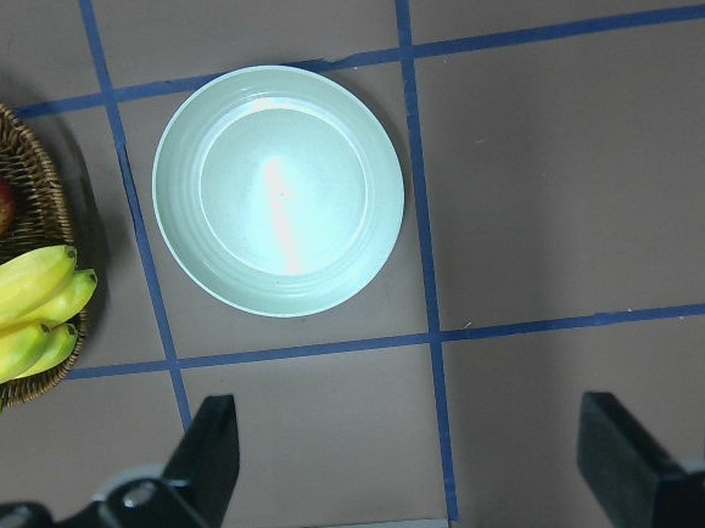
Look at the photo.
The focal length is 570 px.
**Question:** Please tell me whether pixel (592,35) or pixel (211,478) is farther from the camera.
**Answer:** It would be pixel (592,35).

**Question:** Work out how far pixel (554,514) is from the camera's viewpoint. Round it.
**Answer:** It's about 54 cm away.

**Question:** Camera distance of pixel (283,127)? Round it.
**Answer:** Pixel (283,127) sits about 45 cm away.

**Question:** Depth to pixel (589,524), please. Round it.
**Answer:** Approximately 54 cm.

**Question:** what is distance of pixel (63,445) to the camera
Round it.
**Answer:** Pixel (63,445) sits about 55 cm away.

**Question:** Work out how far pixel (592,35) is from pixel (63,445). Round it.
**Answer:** Estimated: 59 cm.

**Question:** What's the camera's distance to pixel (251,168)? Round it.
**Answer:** 46 cm from the camera.

